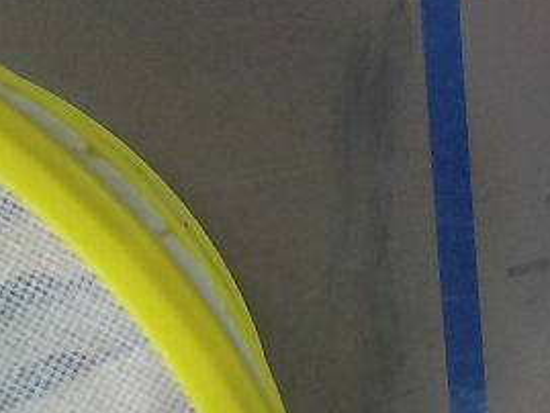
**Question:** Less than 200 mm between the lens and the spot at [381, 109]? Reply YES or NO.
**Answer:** NO

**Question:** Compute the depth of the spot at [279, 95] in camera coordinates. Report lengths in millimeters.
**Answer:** 247 mm

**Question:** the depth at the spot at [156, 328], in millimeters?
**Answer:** 119 mm

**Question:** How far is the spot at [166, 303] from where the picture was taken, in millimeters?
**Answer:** 119 mm

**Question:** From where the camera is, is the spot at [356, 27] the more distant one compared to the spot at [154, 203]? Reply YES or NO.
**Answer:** YES

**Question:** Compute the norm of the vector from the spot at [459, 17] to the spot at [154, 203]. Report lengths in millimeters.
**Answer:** 137 mm

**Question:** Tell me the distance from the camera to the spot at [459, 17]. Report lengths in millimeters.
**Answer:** 250 mm

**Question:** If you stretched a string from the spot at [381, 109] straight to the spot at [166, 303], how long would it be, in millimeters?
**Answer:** 141 mm

